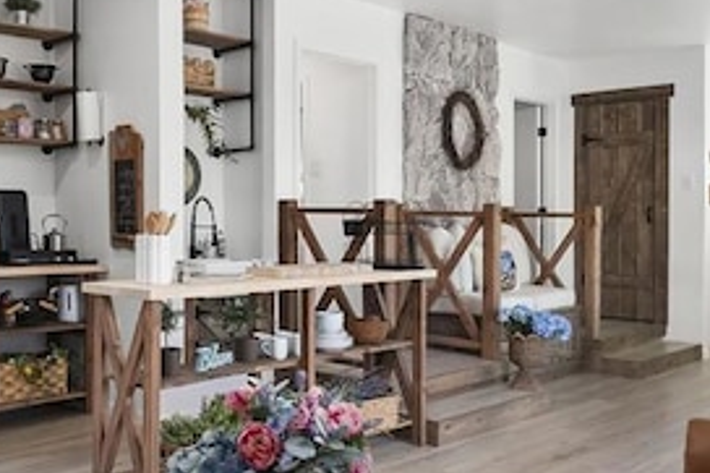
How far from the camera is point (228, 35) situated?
18.1ft

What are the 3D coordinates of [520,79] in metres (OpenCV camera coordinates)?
(1.49, -1.43, 8.21)

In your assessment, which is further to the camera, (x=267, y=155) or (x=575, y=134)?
(x=575, y=134)

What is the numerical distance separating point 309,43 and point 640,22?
278 centimetres

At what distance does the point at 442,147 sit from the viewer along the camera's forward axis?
6988 millimetres

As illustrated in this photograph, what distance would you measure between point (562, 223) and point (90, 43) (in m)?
5.14

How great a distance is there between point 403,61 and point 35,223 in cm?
290

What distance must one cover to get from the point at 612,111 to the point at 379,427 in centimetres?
511

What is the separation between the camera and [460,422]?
493 centimetres

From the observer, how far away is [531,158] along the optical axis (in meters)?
8.87

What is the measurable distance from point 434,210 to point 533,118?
2.55 m

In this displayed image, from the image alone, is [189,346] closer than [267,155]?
Yes

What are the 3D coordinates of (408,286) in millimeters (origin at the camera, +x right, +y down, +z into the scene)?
(277, 268, 4846)

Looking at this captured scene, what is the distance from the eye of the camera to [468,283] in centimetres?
655

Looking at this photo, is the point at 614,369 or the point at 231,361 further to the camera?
the point at 614,369

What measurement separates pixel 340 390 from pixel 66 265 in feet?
5.87

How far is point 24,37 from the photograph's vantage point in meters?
5.24

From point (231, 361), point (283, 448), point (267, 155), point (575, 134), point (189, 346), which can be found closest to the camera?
point (283, 448)

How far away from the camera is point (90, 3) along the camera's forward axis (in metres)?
5.15

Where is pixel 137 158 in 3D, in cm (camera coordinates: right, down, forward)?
(-123, -44, 486)

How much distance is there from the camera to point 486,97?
295 inches

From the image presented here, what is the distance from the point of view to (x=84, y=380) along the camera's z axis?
5227 mm

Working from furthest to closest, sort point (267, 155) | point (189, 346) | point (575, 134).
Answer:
point (575, 134), point (267, 155), point (189, 346)
